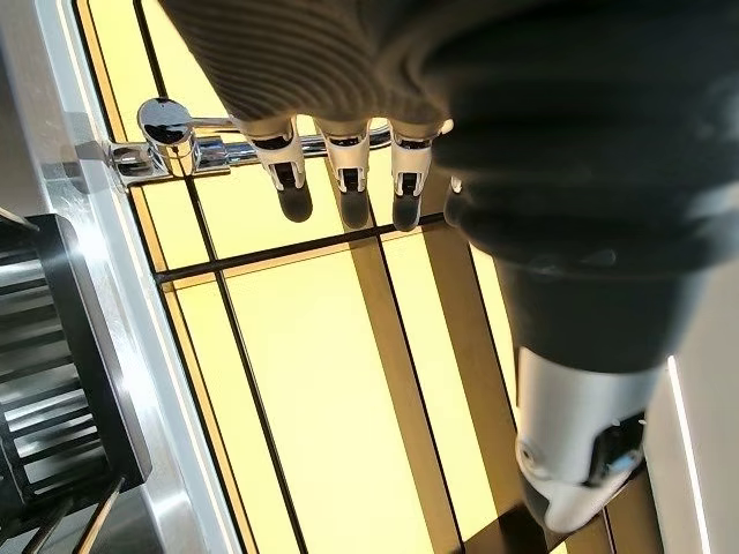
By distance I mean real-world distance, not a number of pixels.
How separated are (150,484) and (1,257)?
224 mm

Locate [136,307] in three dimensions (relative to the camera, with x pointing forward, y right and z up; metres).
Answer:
(0.353, -0.234, -0.010)

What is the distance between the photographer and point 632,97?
0.046 metres

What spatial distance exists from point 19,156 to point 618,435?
46.8cm

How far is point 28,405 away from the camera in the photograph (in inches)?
11.00

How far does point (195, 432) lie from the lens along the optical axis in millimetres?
373

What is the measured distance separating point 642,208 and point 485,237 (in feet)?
0.075

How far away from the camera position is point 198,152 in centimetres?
41.2

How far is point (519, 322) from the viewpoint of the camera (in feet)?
0.225

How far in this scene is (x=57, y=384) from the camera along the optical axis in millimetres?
287

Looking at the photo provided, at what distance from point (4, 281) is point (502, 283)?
373mm

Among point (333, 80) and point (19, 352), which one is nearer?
point (333, 80)

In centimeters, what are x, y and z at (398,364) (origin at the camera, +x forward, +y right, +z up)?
(83.3, 4.9, -15.3)

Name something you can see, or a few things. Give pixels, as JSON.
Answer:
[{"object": "chrome tap", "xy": [166, 126]}]

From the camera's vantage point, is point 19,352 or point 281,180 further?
point 19,352

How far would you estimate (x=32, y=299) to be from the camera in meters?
0.282

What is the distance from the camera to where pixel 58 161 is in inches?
13.39

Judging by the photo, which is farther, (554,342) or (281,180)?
(281,180)
